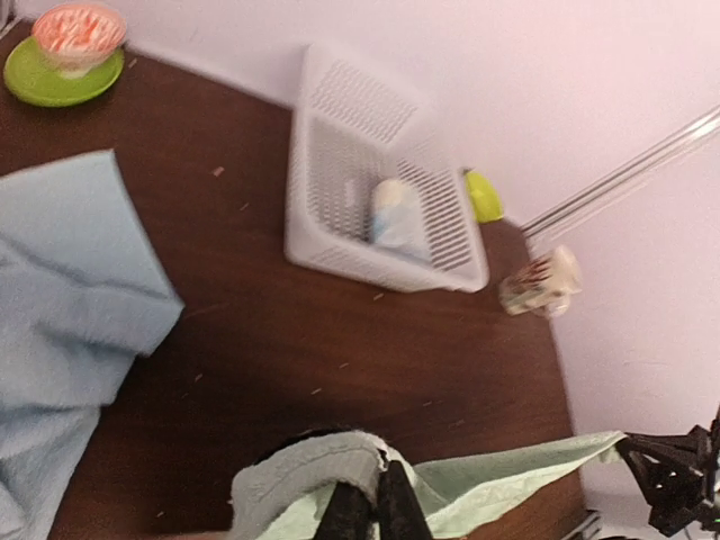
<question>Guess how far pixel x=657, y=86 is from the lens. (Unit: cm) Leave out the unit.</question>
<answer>53.0</answer>
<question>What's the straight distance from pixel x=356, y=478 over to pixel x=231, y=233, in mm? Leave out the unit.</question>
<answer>355</answer>
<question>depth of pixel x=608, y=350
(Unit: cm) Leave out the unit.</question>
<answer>72.5</answer>
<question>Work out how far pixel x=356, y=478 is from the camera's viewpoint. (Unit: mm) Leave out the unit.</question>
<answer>81</answer>
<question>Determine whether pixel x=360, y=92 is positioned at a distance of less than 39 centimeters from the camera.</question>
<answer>nope</answer>
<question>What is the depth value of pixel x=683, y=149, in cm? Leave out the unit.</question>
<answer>63.0</answer>
